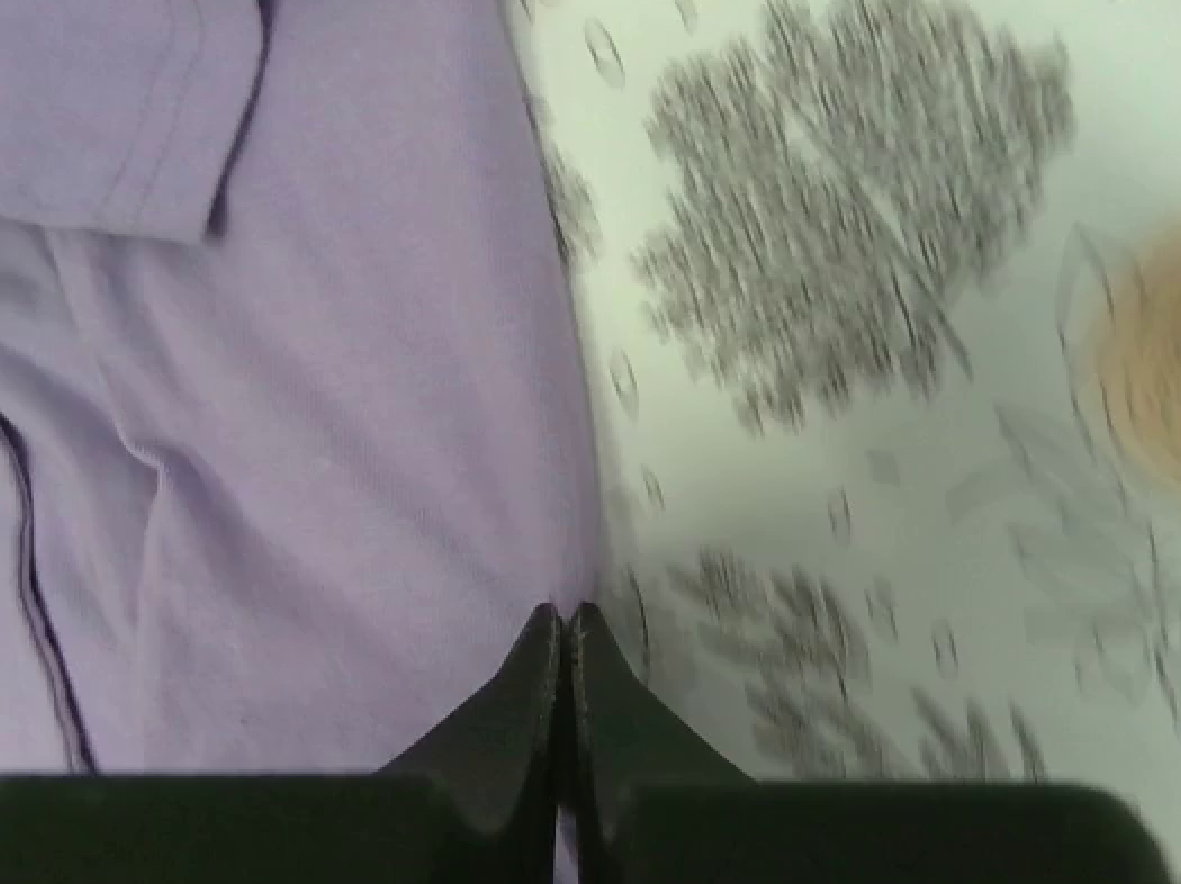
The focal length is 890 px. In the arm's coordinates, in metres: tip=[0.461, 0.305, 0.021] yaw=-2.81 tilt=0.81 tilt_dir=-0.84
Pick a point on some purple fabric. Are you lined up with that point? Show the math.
Purple fabric: pixel (223, 455)
Spot straight below the gripper: (574, 619)
Gap right in the picture ≈ -0.073 m
Gap up in the picture ≈ 0.026 m
Picture right, in the arm's axes = (cos(yaw), sin(yaw)) = (cos(-2.81), sin(-2.81)) = (-0.946, -0.326)
Picture up, in the arm's axes = (-sin(yaw), cos(yaw)) = (0.326, -0.946)
Move = gap right × picture right + gap up × picture up = -0.073 × (-0.946, -0.326) + 0.026 × (0.326, -0.946) = (0.078, -0.001) m
Goal = tip + move = (0.461, 0.305) + (0.078, -0.001) = (0.539, 0.304) m
Distance to move = √(0.078² + (-0.001)²) = 0.078 m
Lined up (within 0.02 m)? 0.078 ≥ 0.02, so no
